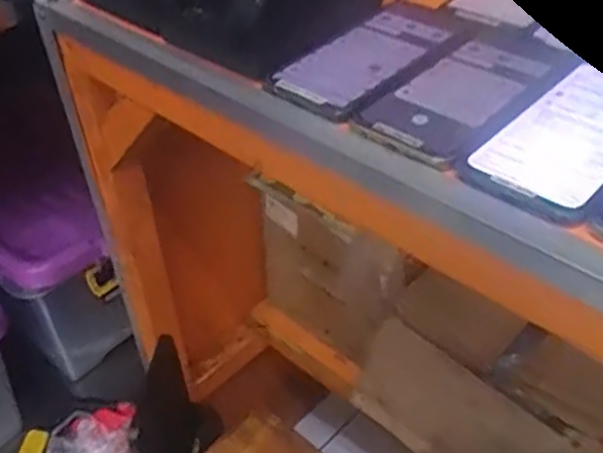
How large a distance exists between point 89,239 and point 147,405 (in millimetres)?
398

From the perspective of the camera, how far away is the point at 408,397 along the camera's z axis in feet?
2.764

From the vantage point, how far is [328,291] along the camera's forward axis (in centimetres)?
94.4

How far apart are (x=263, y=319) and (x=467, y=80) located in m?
0.662

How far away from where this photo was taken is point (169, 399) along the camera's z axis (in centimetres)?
84.6

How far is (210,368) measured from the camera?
40.04 inches

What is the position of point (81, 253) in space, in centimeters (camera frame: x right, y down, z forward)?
(-34.1, 4.1, 109.5)

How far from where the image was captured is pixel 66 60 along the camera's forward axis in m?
0.659

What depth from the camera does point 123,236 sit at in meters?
0.810

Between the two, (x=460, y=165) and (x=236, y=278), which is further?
(x=236, y=278)

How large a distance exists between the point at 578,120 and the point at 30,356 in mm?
897

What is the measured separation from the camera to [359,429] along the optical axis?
1255 millimetres

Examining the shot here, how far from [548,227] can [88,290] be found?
0.888m

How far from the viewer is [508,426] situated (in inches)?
30.18

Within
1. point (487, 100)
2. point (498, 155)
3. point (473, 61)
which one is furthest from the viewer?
point (473, 61)

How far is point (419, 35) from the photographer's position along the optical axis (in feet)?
1.796

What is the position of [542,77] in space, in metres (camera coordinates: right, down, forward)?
(0.168, -0.104, 0.490)

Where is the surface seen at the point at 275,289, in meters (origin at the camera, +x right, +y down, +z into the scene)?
(-0.039, 0.093, 1.038)

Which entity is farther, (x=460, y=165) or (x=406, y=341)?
(x=406, y=341)

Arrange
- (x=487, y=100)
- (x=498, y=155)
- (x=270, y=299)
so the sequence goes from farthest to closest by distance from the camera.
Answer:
1. (x=270, y=299)
2. (x=487, y=100)
3. (x=498, y=155)

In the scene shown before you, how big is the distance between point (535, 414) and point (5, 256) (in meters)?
0.817

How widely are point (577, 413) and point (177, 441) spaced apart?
460mm

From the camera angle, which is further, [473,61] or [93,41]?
[93,41]
